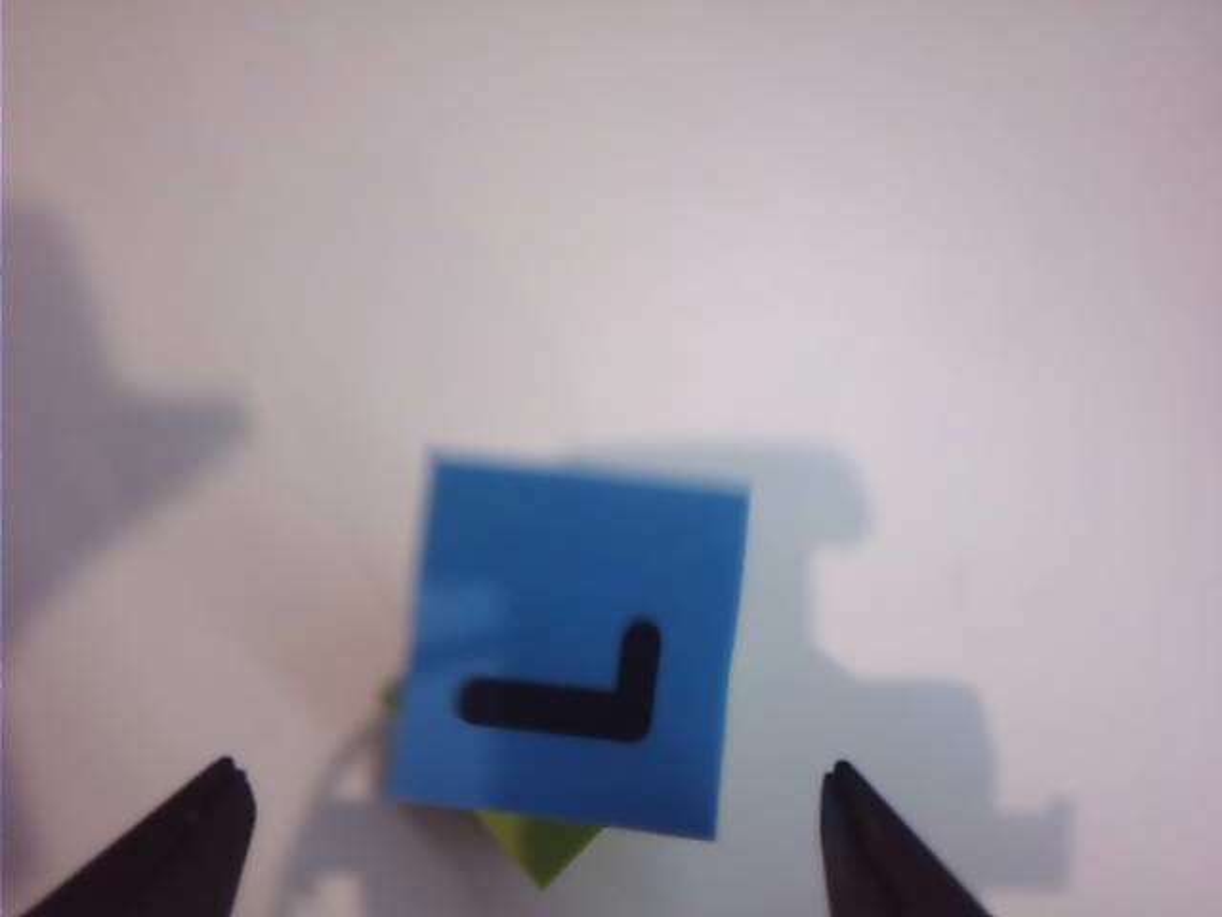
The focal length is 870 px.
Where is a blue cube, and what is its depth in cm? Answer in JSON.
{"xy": [579, 593], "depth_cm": 12.4}
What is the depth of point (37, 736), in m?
0.227
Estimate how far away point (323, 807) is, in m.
0.219
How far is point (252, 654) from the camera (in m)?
0.228
